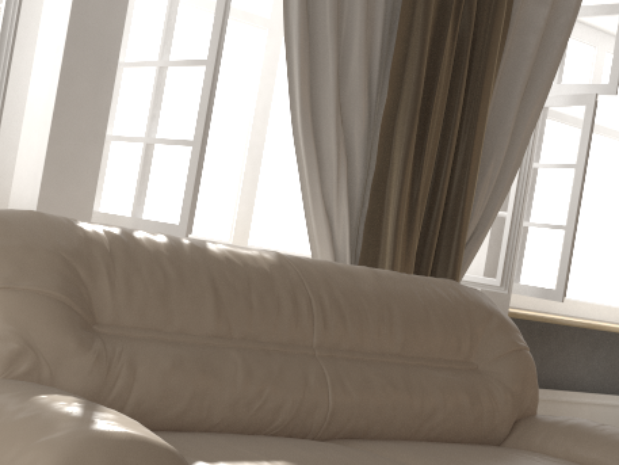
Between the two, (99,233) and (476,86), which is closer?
(99,233)

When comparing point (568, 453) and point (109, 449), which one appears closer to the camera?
point (109, 449)

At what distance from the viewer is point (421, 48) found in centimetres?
414

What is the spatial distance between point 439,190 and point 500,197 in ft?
1.29

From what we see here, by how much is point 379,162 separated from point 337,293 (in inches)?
40.3

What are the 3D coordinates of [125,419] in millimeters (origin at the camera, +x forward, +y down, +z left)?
(2204, 343, 338)

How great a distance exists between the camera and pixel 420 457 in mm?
2841

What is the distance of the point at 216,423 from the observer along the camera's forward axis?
2811mm

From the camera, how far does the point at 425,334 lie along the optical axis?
3.37 metres

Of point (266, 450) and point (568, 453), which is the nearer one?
point (266, 450)

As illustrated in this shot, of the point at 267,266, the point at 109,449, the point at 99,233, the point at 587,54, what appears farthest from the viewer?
the point at 587,54

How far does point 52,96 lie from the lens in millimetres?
3823

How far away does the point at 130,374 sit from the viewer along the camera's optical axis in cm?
264

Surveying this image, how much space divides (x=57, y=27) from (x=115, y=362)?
160 cm

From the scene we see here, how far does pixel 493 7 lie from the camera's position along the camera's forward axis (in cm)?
439

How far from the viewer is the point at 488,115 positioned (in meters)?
4.52

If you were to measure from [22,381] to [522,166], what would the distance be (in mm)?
3033

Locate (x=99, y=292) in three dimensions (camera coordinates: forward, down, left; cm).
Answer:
(271, 13, 47)

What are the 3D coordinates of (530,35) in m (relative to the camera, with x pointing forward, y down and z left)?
(4.65, -0.76, -0.85)

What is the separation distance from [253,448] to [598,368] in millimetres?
4109

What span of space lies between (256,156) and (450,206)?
94 centimetres

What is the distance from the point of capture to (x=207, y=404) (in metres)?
2.77

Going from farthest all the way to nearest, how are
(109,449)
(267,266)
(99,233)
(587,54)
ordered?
(587,54)
(267,266)
(99,233)
(109,449)
